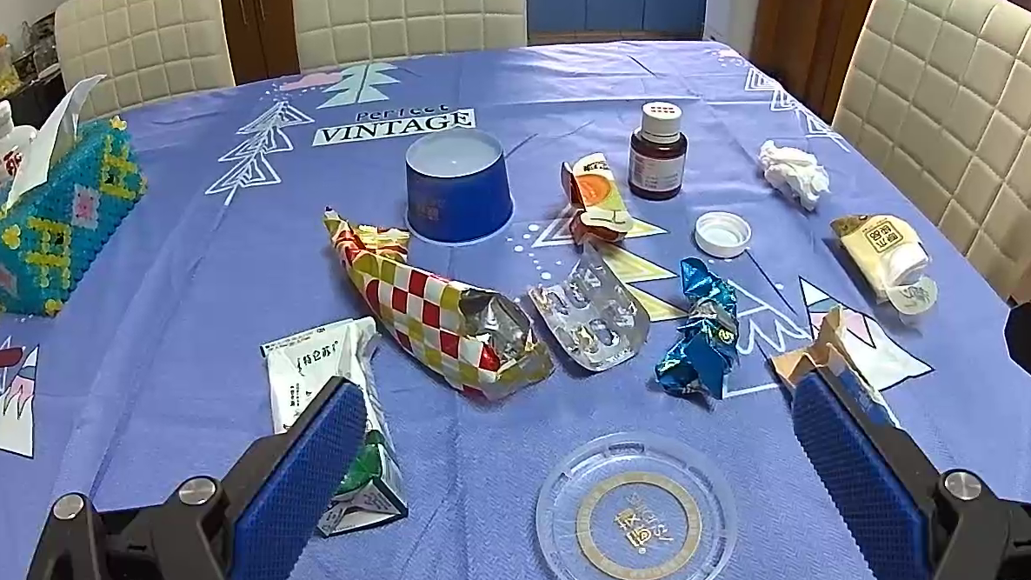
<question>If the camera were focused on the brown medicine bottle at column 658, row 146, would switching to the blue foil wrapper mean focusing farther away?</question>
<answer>no</answer>
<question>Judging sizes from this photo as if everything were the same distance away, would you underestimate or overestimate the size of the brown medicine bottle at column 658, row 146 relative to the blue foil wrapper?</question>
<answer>underestimate</answer>
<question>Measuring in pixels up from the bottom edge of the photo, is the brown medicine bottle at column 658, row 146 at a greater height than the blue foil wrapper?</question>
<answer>yes</answer>
